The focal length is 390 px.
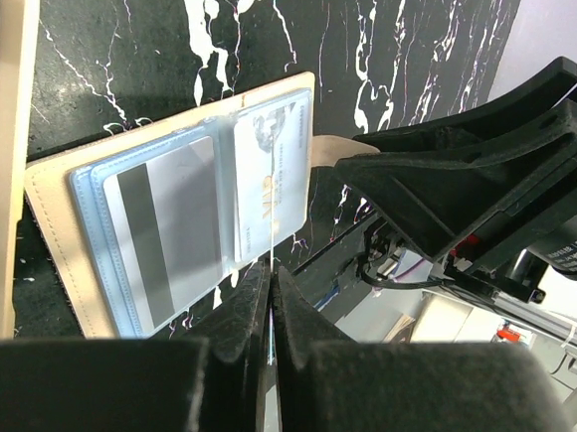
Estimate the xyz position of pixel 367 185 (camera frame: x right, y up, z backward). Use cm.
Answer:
(4.6, 1.8, -23.1)

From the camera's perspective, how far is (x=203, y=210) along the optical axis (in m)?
0.18

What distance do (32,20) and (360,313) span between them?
1.545 ft

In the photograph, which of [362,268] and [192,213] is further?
[362,268]

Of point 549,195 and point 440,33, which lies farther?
point 440,33

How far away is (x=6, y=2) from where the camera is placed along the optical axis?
77mm

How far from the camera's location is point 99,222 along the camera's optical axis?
0.466 ft

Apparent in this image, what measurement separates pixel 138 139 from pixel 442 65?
13.20 inches

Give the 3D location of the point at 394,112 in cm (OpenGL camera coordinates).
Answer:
(9.0, 8.8, -33.7)

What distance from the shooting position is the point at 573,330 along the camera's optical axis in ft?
2.18

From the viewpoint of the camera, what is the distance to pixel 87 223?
13.8 centimetres

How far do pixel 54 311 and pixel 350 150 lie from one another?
0.603ft

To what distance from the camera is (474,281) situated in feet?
1.30

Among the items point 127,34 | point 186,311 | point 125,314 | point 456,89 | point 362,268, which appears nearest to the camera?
point 127,34

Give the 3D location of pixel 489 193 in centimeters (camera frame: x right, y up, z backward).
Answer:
(9.8, 1.1, -19.3)

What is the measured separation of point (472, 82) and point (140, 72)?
0.45 metres

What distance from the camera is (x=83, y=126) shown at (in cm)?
13.4

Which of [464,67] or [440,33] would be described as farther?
[464,67]

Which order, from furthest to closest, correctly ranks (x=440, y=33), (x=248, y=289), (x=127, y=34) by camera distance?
(x=440, y=33) → (x=127, y=34) → (x=248, y=289)

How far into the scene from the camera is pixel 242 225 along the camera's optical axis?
0.701ft

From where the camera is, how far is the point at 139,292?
17.0 centimetres

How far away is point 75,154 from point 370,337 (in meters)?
0.54

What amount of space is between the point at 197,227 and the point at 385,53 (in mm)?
195
